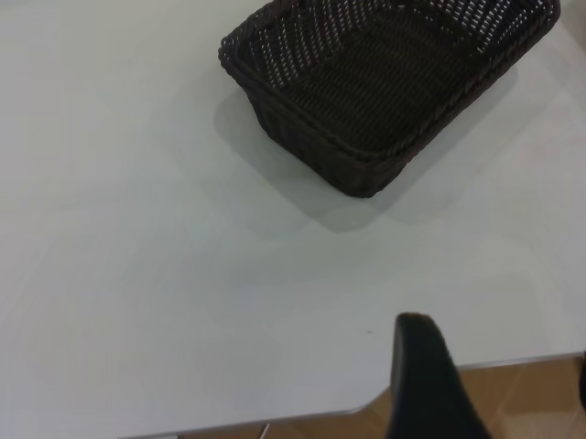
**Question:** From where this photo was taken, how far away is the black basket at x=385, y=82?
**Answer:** About 59.2 cm

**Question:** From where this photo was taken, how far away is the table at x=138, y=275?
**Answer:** About 49.3 cm

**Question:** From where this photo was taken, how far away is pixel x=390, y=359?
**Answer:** About 46.7 cm

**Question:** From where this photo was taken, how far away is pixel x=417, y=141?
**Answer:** About 44.5 cm

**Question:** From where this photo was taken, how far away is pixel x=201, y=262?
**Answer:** About 50.1 cm

